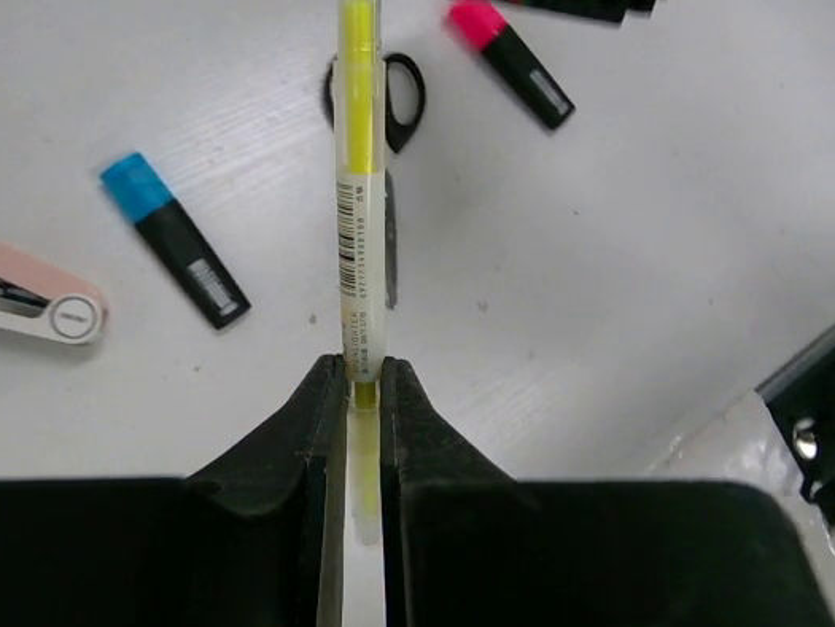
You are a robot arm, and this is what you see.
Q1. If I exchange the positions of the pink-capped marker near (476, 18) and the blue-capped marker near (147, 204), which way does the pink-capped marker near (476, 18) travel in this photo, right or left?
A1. left

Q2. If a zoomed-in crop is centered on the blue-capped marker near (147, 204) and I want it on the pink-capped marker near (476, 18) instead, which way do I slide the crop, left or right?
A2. right

